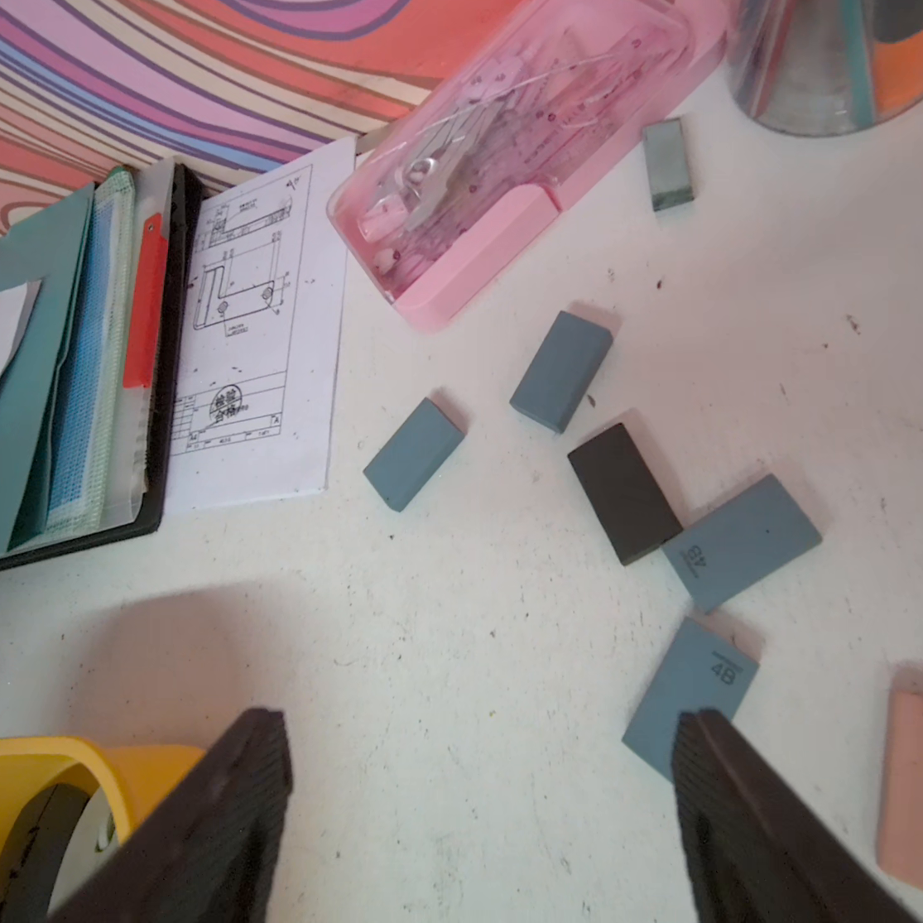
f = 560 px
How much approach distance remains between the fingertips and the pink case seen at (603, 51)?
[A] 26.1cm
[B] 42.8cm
A
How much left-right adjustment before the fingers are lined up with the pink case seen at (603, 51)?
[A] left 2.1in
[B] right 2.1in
B
